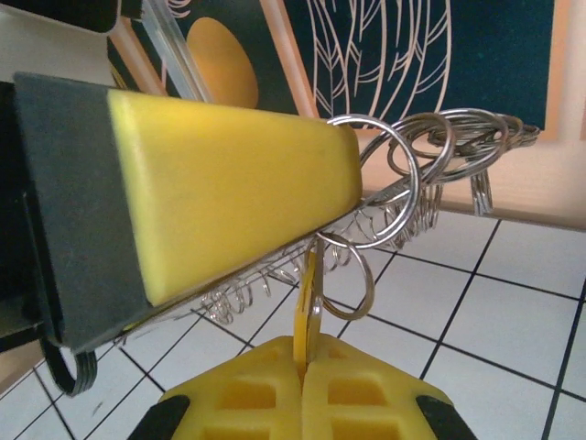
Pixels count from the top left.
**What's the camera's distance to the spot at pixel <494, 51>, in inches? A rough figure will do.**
15 inches

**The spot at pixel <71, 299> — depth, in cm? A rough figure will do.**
7 centimetres

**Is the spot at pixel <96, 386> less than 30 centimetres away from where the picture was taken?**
no

